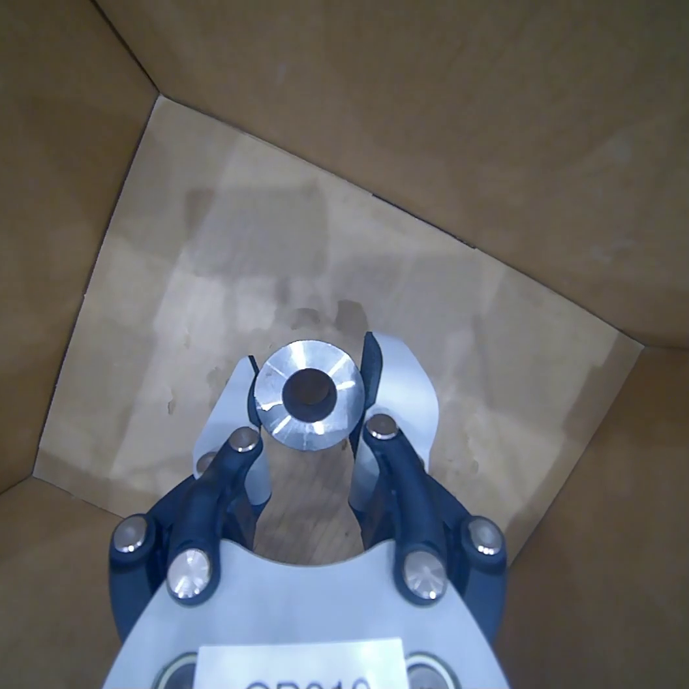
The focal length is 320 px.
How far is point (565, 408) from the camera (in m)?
0.175
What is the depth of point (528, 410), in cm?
17.5
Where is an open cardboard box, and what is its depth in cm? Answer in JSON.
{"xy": [370, 99], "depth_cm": 9.3}
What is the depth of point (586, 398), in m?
0.174
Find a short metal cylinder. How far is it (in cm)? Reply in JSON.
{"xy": [307, 396], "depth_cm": 10.2}
